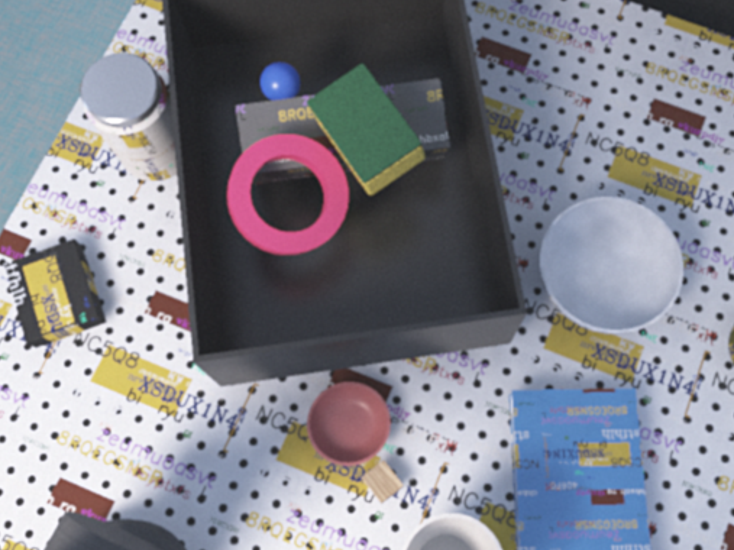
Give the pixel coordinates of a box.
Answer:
(54,294)

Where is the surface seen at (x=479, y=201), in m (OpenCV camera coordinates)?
(0.121, -0.078, 0.901)

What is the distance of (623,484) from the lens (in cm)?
79.6

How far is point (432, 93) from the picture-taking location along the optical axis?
86.1cm

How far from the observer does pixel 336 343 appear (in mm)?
758

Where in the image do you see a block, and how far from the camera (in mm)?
(382,482), 810 mm

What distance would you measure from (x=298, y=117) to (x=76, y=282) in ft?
0.927

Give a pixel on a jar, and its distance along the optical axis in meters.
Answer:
(132, 113), 0.810 meters

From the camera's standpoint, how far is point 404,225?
35.72 inches

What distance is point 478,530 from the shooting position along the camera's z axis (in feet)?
2.382

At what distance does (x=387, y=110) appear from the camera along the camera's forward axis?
80.5cm

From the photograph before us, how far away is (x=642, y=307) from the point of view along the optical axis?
858 mm

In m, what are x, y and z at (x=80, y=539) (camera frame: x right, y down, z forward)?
(-0.226, 0.209, 0.672)

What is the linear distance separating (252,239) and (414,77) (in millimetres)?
290

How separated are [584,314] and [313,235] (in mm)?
289

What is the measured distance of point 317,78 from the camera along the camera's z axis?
965mm
